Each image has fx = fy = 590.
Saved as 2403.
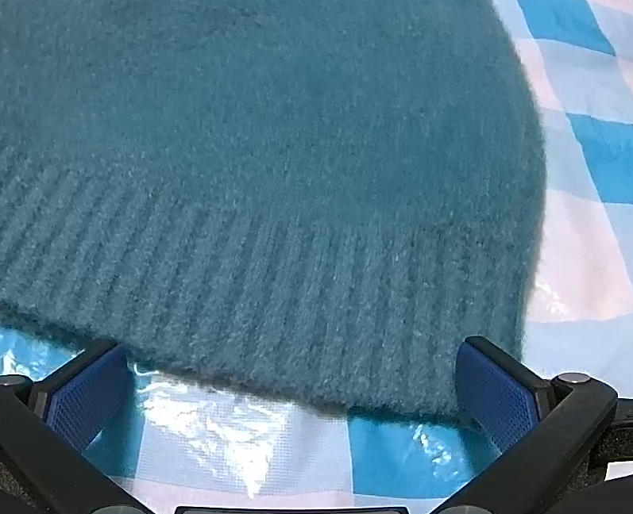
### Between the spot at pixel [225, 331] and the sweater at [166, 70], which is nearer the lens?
The spot at pixel [225, 331].

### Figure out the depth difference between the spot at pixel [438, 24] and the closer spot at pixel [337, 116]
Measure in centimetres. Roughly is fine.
5 cm.

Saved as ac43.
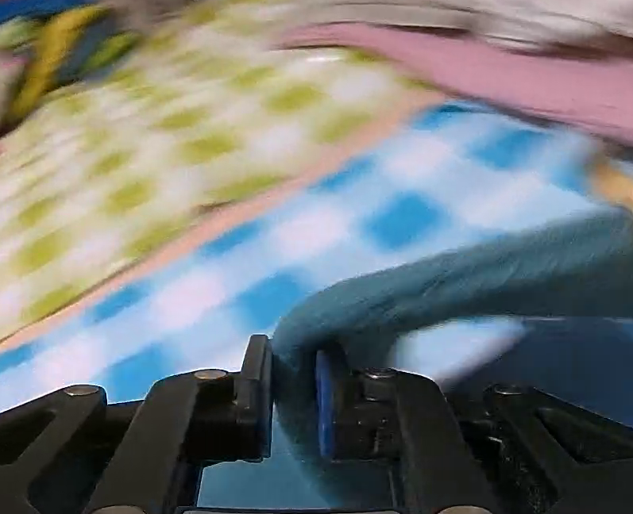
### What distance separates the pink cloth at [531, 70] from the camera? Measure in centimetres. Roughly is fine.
44 cm.

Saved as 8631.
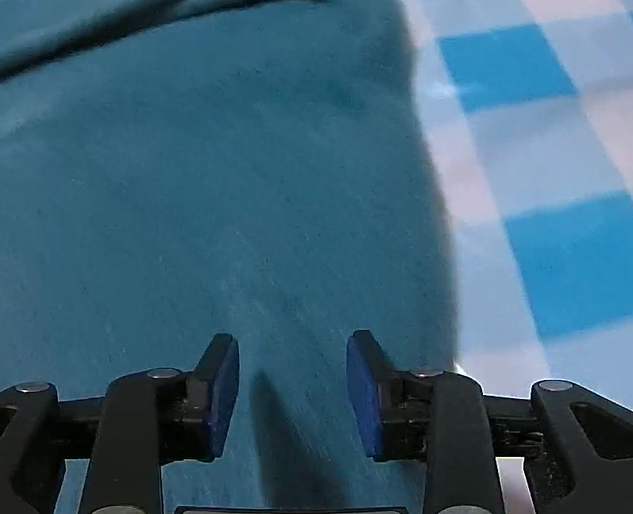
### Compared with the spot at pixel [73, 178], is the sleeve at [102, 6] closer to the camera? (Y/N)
N.

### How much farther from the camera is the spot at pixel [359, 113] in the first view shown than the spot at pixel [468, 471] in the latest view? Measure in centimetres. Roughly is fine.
15 cm.

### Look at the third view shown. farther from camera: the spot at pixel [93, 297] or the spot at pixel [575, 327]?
The spot at pixel [93, 297].

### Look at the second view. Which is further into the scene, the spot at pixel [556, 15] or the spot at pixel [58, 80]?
The spot at pixel [58, 80].

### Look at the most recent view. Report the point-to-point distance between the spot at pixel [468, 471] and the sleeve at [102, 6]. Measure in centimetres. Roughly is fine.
37 cm.

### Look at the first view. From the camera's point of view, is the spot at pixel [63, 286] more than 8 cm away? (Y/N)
Y.

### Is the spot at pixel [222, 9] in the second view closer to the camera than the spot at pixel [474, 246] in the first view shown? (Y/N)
N.

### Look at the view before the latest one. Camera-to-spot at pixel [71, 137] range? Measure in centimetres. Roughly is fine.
82 cm.

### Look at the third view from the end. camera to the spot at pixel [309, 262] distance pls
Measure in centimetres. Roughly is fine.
18 cm.

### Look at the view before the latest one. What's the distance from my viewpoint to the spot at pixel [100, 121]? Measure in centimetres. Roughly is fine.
82 cm.

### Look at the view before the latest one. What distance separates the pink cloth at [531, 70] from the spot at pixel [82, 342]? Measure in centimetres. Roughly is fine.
42 cm.

